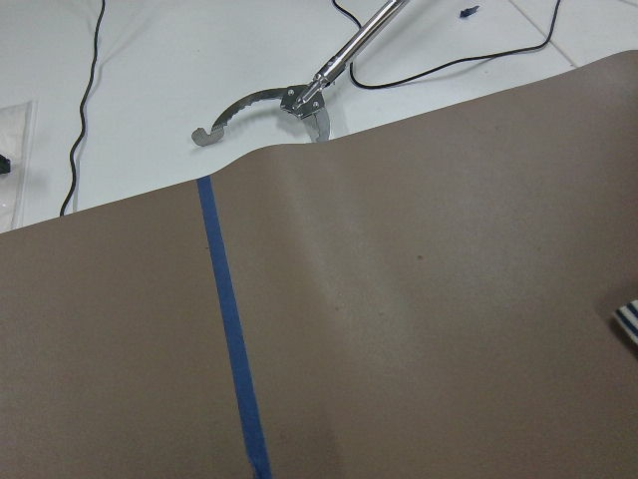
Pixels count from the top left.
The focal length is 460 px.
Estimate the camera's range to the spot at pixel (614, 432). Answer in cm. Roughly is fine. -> 22 cm
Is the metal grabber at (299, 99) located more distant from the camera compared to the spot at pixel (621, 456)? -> Yes
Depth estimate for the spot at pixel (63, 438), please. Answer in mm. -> 250 mm
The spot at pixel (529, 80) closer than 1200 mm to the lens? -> Yes
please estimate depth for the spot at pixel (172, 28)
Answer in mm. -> 637 mm
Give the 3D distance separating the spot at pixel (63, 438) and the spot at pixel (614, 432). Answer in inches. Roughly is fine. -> 11 in
